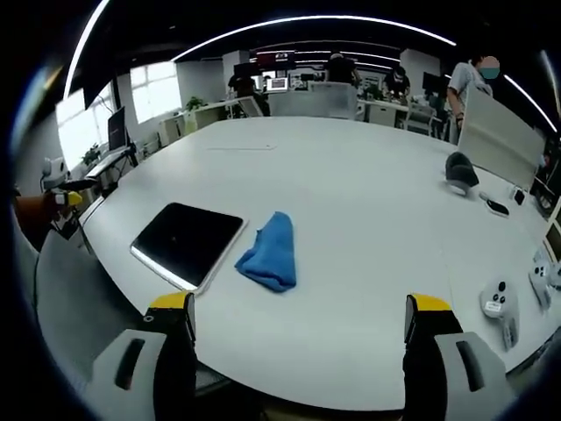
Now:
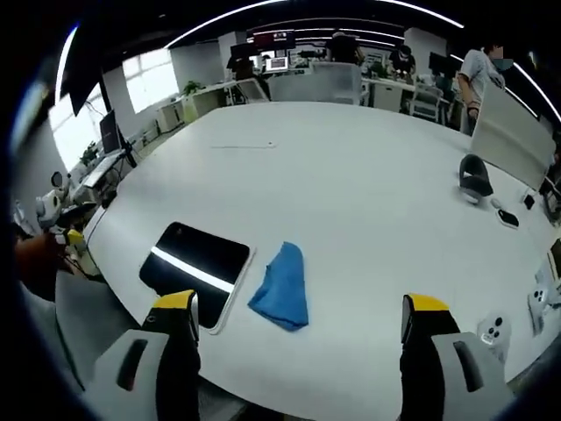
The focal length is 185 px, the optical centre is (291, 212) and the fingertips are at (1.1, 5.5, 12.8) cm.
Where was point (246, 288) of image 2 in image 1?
[235, 252]
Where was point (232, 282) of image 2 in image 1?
[222, 248]
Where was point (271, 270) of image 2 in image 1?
[261, 234]
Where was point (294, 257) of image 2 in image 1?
[284, 223]
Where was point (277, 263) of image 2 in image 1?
[267, 228]
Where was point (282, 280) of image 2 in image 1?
[271, 242]
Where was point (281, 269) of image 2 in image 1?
[271, 232]
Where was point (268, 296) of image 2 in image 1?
[256, 256]
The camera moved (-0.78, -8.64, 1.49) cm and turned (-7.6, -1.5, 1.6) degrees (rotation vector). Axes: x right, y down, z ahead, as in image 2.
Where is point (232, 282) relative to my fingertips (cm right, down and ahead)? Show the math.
Match in image 1: (222, 248)
Lens distortion: too large to triangulate
Depth by eye ≈ 26.0 cm
Right of the camera ≈ -9.0 cm
Down from the camera ≈ 10.8 cm
Offset = (right, down, depth) − fingertips = (-9.0, 10.8, 26.0) − (1.1, 5.5, 12.8) = (-10.1, 5.3, 13.2) cm
Is that point where the fingertips would close? no
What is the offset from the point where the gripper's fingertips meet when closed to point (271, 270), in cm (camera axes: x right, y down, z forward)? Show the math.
Match in image 1: (261, 234)
Lens distortion: small
Without the rotation = (261, 234) rotated by (7.6, 1.5, -1.6) degrees = (266, 210)
Parallax in y = 210 − 270 = -60 px
Pixels from centre = 210 − 212 = -2 px
Depth = (focal length × move down − pixels from centre × move ahead) ÷ parallax = (185 × (-8.64) − (-2) × 1.49) ÷ (-60) = (-1598.4 − (-2.98)) ÷ (-60) = -1595.42 ÷ (-60) = 26.6 cm
Right of the camera ≈ -3.0 cm
Down from the camera ≈ 8.7 cm
Offset = (right, down, depth) − fingertips = (-3.0, 8.7, 26.6) − (1.1, 5.5, 12.8) = (-4.1, 3.2, 13.8) cm
Is that point where the fingertips would close? no
